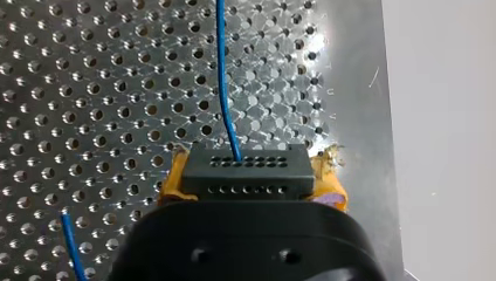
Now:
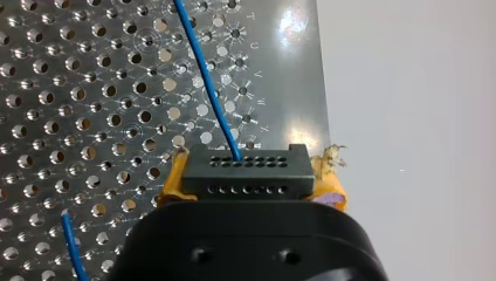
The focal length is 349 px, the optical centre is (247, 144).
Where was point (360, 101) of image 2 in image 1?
[422, 140]
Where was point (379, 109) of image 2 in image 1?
[439, 147]
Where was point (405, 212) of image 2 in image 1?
[462, 243]
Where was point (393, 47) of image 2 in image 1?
[453, 91]
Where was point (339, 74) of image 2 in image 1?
[404, 115]
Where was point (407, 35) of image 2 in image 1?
[465, 81]
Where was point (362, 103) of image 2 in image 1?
[424, 142]
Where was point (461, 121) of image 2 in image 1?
out of view
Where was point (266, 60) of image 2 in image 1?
[339, 103]
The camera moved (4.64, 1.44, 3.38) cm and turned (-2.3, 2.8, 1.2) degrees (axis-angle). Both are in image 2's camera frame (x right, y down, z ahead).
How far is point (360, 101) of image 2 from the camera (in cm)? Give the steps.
Match in image 1: (422, 140)
Lens distortion: small
Without the rotation = (422, 140) rotated by (2.3, -2.8, -1.2) degrees = (401, 123)
Parallax in x = 401 - 360 = 41 px
Pixels from centre = 401 - 247 = 154 px
Depth = (focal length * move right - pixels from centre * move ahead) / parallax = (349 * 4.64 - 154 * 3.38) / 41 = (1619.36 - 520.52) / 41 = 1098.84 / 41 = 26.8 cm
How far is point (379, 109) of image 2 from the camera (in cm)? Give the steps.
Match in image 1: (439, 147)
Lens distortion: small
Without the rotation = (439, 147) rotated by (2.3, -2.8, -1.2) degrees = (417, 129)
Parallax in x = 417 - 379 = 38 px
Pixels from centre = 417 - 247 = 170 px
Depth = (focal length * move right - pixels from centre * move ahead) / parallax = (349 * 4.64 - 170 * 3.38) / 38 = (1619.36 - 574.6) / 38 = 1044.76 / 38 = 27.5 cm
